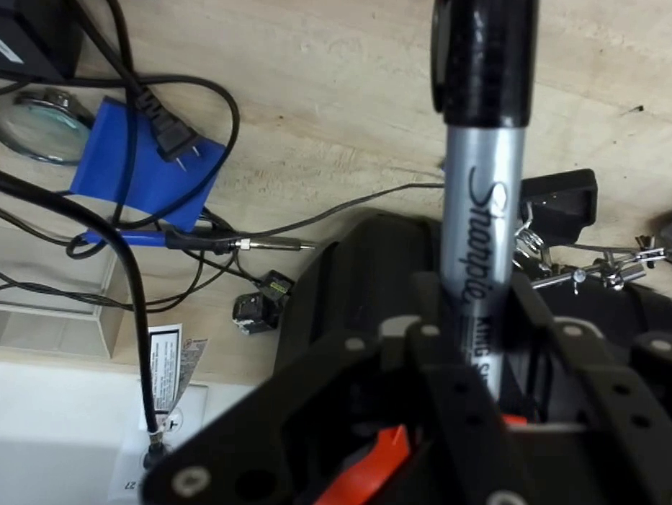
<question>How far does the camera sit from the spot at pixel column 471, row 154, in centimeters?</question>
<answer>13.5 cm</answer>
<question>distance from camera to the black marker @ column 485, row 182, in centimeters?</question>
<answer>13.6 cm</answer>
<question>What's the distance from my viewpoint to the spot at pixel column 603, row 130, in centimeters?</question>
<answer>33.9 cm</answer>
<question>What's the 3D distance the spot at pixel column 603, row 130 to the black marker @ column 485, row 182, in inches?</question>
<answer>10.0 in</answer>
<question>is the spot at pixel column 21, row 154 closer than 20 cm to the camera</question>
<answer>No</answer>
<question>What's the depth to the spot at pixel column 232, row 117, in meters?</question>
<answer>0.351 m</answer>
